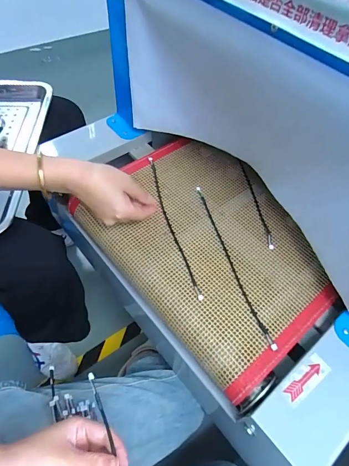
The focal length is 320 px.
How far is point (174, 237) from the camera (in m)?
0.509
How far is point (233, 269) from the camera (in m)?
0.473
